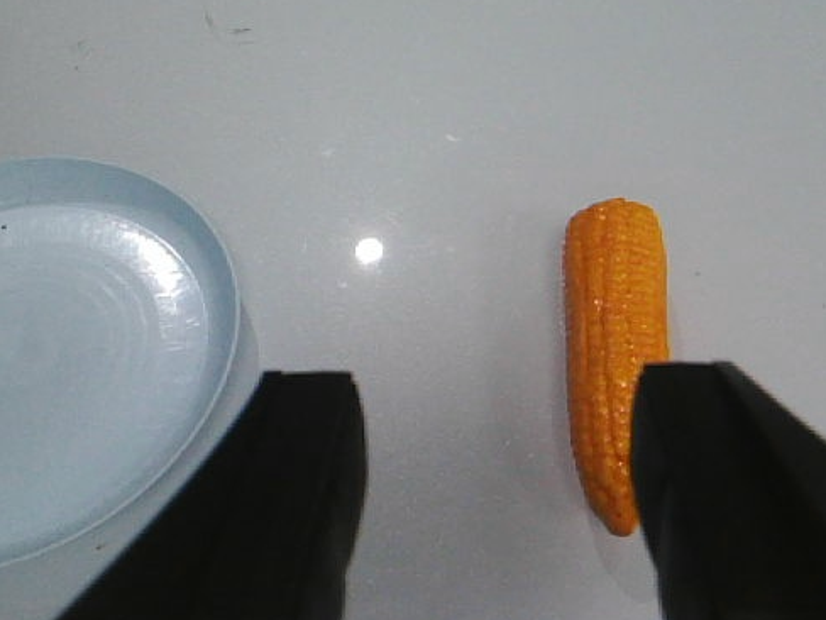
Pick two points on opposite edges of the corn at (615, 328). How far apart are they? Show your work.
Physical span ~ 13.5 cm
Endpoints: (613, 199), (620, 534)
Span in pixels = sqrt((620 - 613)**2 + (534 - 199)**2) = 335 px
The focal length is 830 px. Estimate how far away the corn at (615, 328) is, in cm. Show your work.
Depth = focal length * physical span / span in pixels = 830 * 13.5 / 335 = 33.4 cm
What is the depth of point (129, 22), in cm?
49.0
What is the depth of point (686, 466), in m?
0.09
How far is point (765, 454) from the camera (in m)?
0.09
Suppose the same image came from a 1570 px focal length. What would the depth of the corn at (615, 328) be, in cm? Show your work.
Depth = focal length * physical span / span in pixels = 1570 * 13.5 / 335 = 63.3 cm
